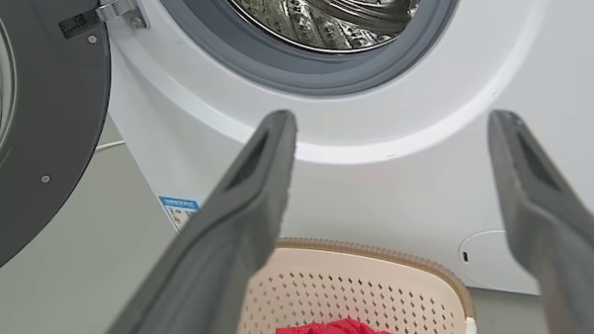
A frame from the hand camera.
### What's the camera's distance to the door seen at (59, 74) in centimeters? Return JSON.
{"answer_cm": 52.6}

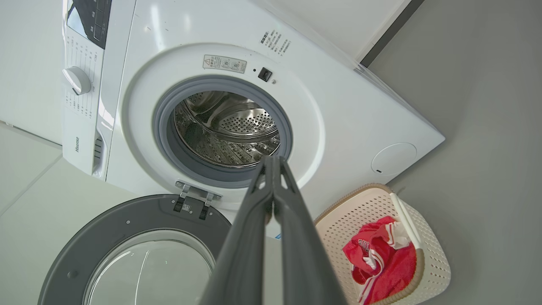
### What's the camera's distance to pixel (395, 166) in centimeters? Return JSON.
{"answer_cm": 55.5}

